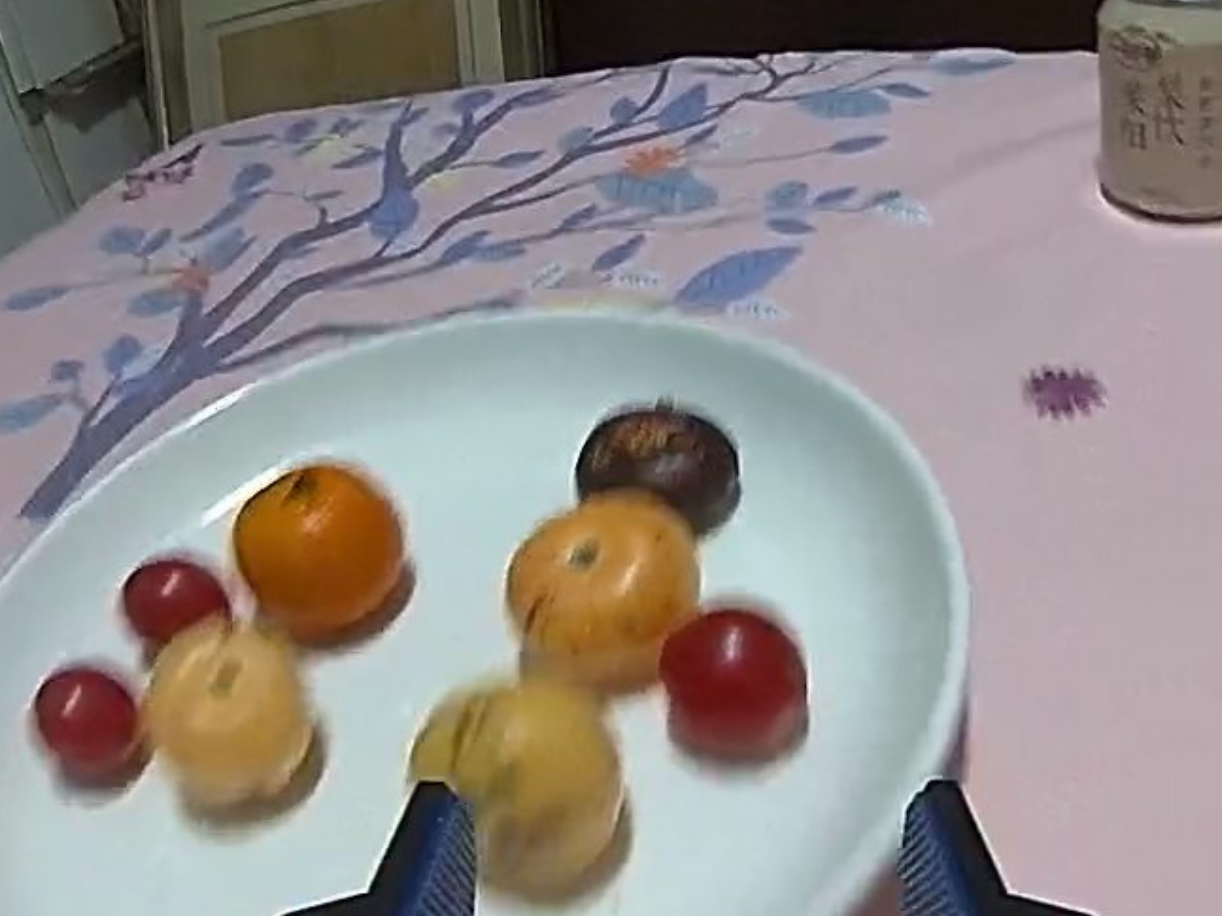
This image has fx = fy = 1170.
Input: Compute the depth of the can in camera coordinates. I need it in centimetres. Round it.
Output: 37cm
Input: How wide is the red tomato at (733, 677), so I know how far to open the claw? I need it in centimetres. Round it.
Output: 3cm
